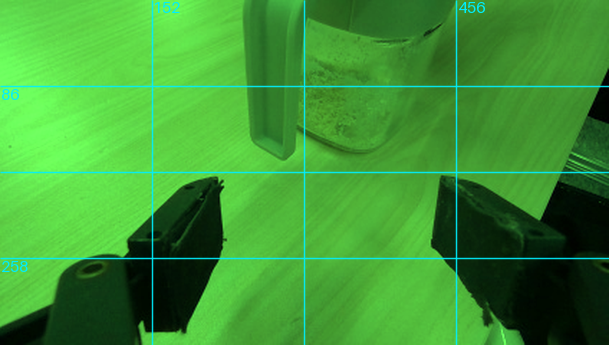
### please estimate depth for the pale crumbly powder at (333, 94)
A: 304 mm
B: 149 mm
B

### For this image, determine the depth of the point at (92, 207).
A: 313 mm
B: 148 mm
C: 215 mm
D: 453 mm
B

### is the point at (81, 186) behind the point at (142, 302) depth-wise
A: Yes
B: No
A

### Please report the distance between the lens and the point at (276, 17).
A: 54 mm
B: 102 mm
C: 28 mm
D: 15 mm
B

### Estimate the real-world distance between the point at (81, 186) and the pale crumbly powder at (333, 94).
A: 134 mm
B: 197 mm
A

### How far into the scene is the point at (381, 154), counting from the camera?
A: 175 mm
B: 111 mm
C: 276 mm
A

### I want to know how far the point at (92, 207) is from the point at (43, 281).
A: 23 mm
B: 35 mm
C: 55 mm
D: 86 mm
B

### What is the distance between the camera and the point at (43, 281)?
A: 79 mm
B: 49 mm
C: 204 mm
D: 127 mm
D

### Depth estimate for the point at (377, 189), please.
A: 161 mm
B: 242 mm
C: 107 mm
A

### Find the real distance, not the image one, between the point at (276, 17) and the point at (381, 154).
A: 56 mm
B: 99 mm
B

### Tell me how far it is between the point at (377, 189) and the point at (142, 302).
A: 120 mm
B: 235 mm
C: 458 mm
A

